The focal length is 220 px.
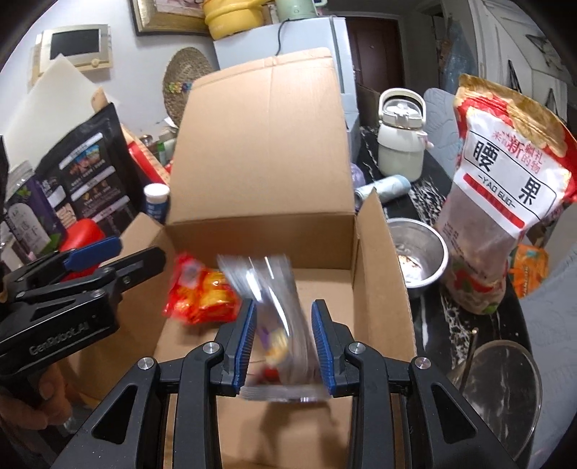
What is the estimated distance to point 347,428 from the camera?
140mm

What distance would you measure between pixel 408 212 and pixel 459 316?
199 millimetres

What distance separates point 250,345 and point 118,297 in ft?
0.241

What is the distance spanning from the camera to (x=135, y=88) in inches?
15.58

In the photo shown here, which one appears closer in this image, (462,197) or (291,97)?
(462,197)

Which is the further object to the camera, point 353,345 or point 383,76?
point 383,76

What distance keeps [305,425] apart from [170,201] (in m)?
0.295

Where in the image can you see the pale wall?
(119, 53)

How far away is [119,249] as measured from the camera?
158 millimetres

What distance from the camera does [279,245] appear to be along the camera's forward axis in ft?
0.833

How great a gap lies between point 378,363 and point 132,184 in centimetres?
32.7

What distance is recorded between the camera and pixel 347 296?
24.1 centimetres

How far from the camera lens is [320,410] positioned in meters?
0.157

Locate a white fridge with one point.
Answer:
[307,47]

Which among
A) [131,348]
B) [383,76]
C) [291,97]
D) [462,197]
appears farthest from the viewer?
[383,76]

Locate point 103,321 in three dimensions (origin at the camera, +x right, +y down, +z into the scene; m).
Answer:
(-0.078, 0.033, 0.068)

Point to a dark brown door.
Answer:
[363, 47]

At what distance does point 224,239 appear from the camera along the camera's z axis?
0.852ft

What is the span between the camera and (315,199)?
219 mm

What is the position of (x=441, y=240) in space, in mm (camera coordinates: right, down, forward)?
(172, -6, 198)
